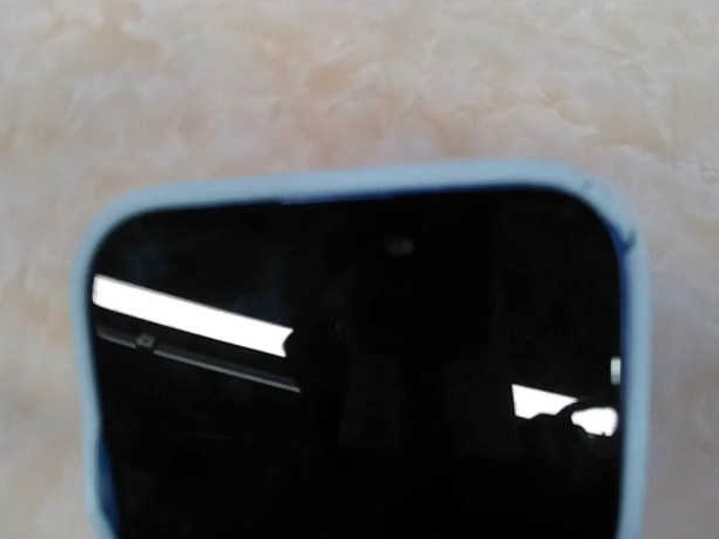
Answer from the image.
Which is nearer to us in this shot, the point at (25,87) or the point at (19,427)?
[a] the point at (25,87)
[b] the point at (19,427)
b
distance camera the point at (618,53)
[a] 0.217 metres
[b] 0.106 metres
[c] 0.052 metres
a
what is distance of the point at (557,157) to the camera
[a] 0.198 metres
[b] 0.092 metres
a
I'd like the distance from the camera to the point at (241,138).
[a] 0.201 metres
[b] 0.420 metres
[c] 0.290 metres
a
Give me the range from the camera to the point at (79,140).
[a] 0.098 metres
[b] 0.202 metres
b
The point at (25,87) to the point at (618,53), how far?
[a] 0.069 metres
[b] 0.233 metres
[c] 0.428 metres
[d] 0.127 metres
b
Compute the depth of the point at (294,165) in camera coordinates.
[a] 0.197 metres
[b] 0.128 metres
a
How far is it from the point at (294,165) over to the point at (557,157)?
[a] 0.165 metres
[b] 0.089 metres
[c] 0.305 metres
b
